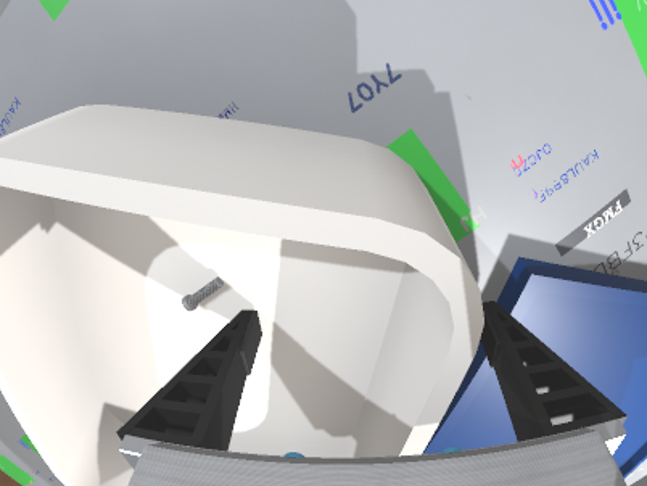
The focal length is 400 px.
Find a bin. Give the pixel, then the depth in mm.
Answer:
(126, 279), 148 mm

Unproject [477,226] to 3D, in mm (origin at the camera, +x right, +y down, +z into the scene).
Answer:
(55, -5, 134)

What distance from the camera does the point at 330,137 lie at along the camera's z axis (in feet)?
0.39

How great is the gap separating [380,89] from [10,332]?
15.4cm

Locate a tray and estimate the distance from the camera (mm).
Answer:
[609,353], 165 mm

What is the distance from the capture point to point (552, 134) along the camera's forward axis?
117 millimetres

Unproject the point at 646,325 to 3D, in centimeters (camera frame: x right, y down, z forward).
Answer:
(16.5, 4.8, 15.7)

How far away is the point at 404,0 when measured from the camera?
100mm

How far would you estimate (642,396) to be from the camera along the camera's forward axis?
18.8 cm

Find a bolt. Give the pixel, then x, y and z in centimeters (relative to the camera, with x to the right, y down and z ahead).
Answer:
[201,293], at (-4.5, 1.9, 14.3)

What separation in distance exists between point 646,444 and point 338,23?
369 mm

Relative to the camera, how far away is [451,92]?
0.11 m

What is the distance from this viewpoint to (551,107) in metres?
0.11

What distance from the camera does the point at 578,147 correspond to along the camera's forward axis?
0.12 meters

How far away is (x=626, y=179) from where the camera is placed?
12.3 cm
